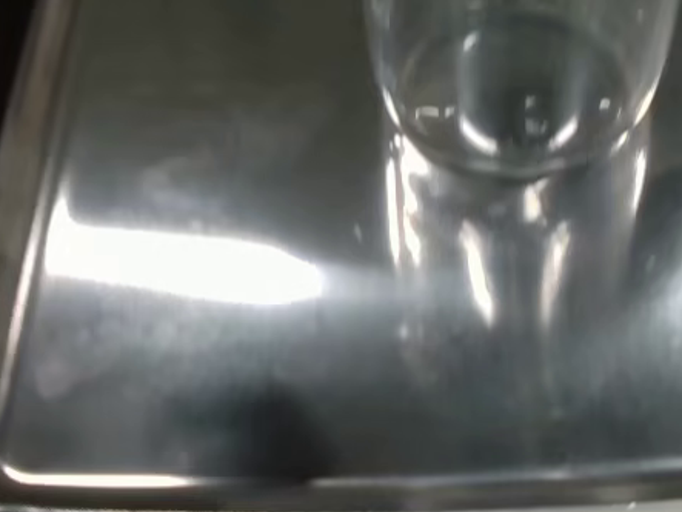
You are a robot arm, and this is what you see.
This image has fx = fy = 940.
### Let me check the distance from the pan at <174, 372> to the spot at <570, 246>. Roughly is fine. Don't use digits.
sixty-five millimetres

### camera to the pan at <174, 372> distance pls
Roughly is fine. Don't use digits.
one hundred forty-four millimetres

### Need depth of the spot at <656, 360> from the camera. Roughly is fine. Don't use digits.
one hundred thirty-four millimetres

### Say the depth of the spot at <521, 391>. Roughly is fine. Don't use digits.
one hundred thirty-five millimetres

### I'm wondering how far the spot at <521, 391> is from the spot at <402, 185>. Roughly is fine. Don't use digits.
forty-four millimetres

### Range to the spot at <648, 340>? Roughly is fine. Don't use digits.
one hundred thirty-seven millimetres

